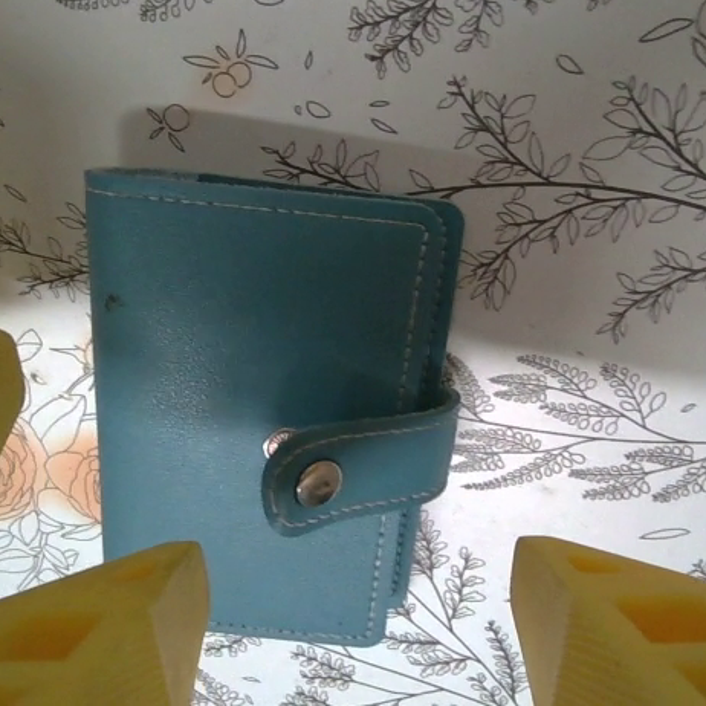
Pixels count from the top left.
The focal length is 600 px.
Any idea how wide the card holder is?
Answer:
75mm
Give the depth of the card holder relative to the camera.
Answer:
116mm
